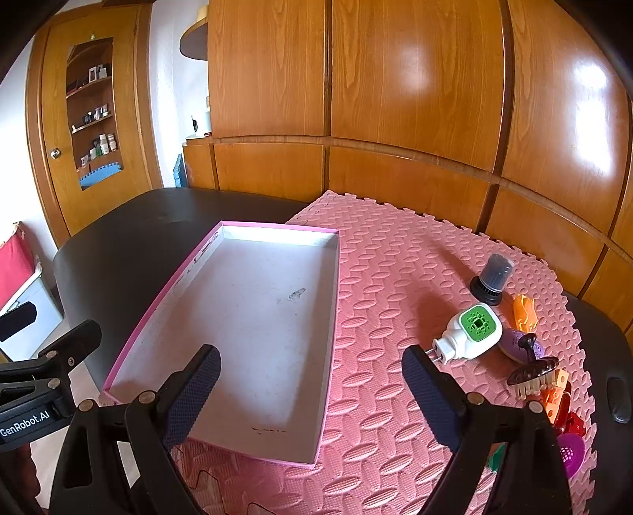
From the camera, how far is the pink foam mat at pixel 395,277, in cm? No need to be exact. 32 centimetres from the camera.
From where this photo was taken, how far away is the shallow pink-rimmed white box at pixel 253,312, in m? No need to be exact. About 0.25 metres from the camera.
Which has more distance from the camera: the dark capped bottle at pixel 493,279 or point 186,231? The more distant is point 186,231.
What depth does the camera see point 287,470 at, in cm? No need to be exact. Depth: 13 centimetres.
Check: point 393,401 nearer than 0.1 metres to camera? No
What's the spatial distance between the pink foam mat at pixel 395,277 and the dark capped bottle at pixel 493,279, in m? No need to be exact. I get 0.14 metres.
